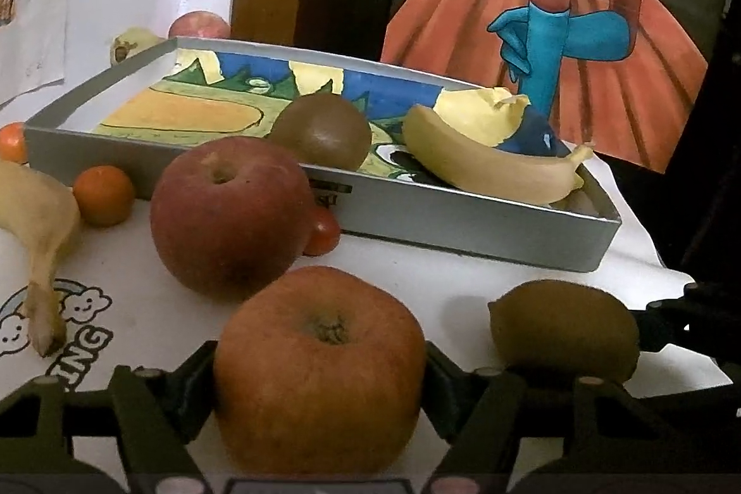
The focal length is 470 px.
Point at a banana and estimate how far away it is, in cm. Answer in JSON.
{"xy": [473, 167], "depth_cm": 28.3}
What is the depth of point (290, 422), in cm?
10.6
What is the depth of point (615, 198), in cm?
36.8
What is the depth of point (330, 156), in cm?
25.6
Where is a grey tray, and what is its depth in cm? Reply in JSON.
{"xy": [571, 238], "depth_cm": 23.2}
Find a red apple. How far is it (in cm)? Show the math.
Location: (234, 207)
Edge pixels: (162, 261), (300, 167)
Apparent size = sqrt((300 - 162)^2 + (261 - 167)^2) = 167 px
Physical size: about 6.5 cm
Distance from the camera = focal length * physical size / apparent size = 470 * 6.5 / 167 = 18.3 cm
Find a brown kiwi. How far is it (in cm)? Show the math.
Location: (321, 126)
Edge pixels: (288, 106), (365, 159)
Apparent size = sqrt((365 - 288)^2 + (159 - 106)^2) = 93 px
Physical size: about 5.4 cm
Distance from the camera = focal length * physical size / apparent size = 470 * 5.4 / 93 = 27.3 cm
